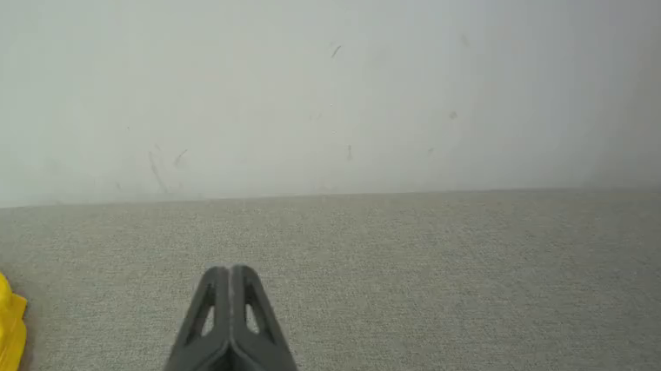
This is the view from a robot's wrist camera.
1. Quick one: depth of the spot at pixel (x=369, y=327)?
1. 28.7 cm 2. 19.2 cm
1.
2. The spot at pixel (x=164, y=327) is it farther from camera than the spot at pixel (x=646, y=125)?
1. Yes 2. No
2.
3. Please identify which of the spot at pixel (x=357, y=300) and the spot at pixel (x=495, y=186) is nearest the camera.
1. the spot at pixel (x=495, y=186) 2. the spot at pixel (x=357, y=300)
2.
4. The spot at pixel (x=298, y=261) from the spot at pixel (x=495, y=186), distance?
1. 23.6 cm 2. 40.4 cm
2.
